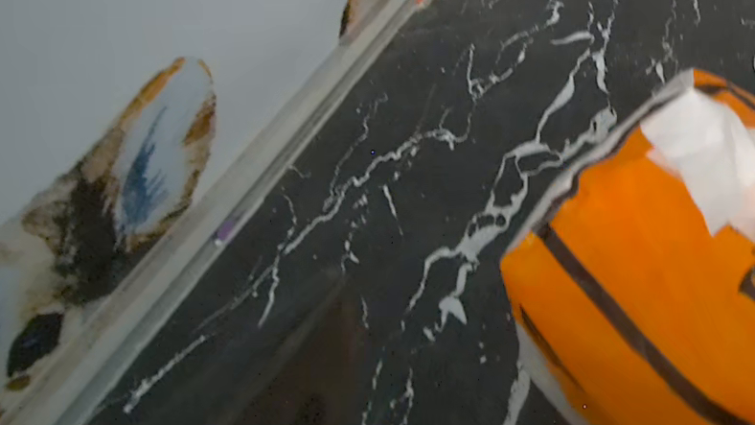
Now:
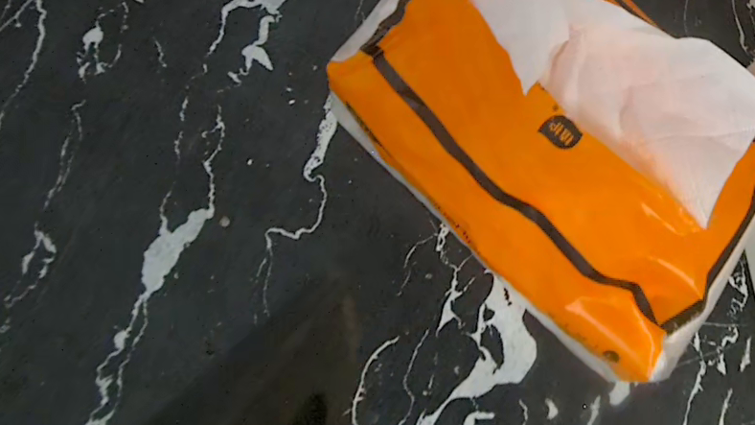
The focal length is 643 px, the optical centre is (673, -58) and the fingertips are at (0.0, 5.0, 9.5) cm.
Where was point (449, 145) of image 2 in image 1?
[633, 338]
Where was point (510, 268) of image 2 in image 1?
out of view
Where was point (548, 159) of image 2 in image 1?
out of view
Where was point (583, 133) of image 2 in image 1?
out of view
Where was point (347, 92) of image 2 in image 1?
[519, 291]
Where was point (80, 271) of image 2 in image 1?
out of view
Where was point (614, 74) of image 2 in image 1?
out of view
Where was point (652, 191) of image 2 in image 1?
out of view
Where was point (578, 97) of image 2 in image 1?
out of view
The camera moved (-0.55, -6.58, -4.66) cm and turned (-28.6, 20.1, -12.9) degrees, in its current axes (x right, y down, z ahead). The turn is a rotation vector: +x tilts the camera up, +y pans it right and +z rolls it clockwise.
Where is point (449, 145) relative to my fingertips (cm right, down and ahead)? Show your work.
In image 1: (633, 338)
Lens distortion: small
With the camera's turn undone = (633, 338) rotated by (28.6, -20.1, 12.9) degrees = (363, -48)
Shift in y = -48 − 145 = -193 px
Pixels from centre = -48 − (-58) = 10 px
Depth = (focal length × move down − pixels from centre × move ahead) ÷ shift = (643 × (-6.58) − 10 × (-4.66)) ÷ (-193) = (-4230.94 − (-46.6)) ÷ (-193) = -4184.34 ÷ (-193) = 21.7 cm
Right of the camera ≈ -7.5 cm
Down from the camera ≈ 6.4 cm
Offset = (right, down, depth) − fingertips = (-7.5, 6.4, 21.7) − (0.0, 5.0, 9.5) = (-7.5, 1.4, 12.2) cm
Between the fingers? no
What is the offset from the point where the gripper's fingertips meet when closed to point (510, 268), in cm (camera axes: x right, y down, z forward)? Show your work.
In image 1: out of view, so can't triangulate
Estimated depth ≈ 21.4 cm
Right of the camera ≈ -5.4 cm
Down from the camera ≈ 10.1 cm
Offset = (right, down, depth) − fingertips = (-5.4, 10.1, 21.4) − (0.0, 5.0, 9.5) = (-5.4, 5.1, 11.9) cm
Between the fingers? no
